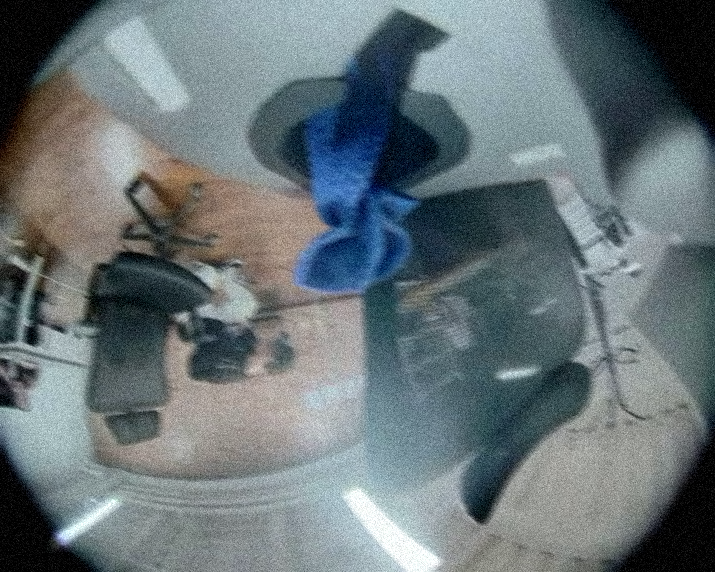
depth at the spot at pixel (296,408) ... 6.3 feet
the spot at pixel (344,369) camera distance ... 7.8 feet
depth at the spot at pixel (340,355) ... 8.0 feet
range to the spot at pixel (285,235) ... 3.9 feet
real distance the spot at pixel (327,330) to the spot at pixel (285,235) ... 5.6 feet
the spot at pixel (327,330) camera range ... 8.3 feet
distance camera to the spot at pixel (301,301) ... 8.3 feet
